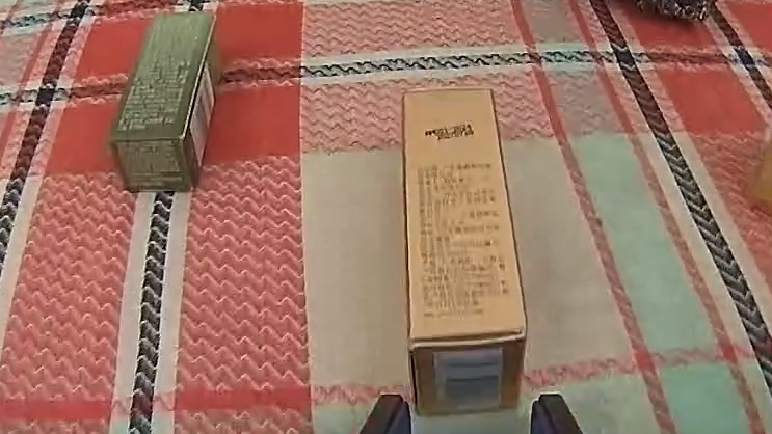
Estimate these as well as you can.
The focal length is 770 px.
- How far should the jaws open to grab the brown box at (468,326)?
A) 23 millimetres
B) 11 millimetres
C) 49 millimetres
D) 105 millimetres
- A
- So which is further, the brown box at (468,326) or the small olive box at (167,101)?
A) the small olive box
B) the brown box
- A
